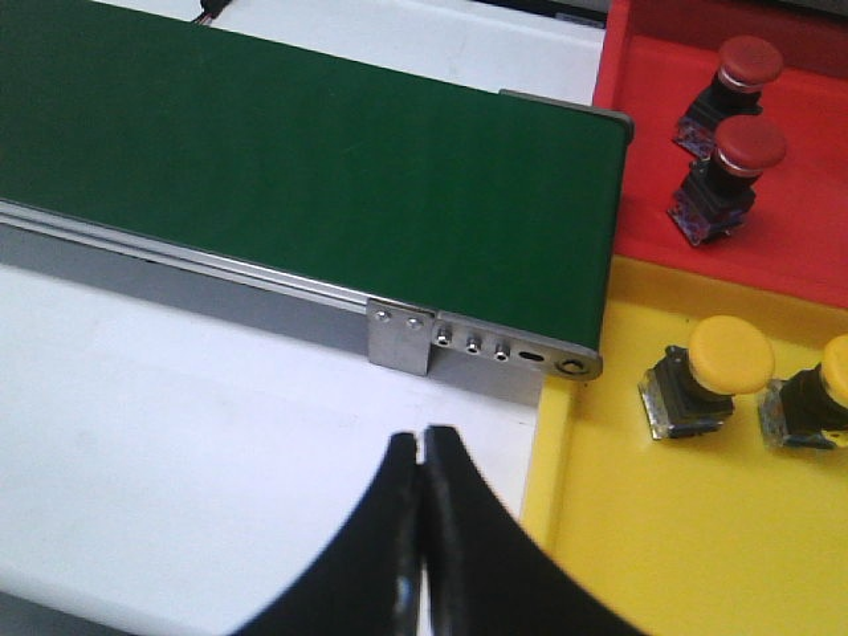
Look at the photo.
To get the yellow button located at (732,357) centred in the shot as soon as possible, should the camera turn left or right? Right
In the camera image, which side of the red button located at (749,58), left or right, is the one farther from the gripper? Right
If you counted objects on each side of the photo's vertical midline, which side's count, left or right, would leave out the red button located at (749,58)? Left
With pixel rows counted downward from the top edge, which has the larger row number, the yellow button located at (732,357) or the red button located at (749,58)? The yellow button
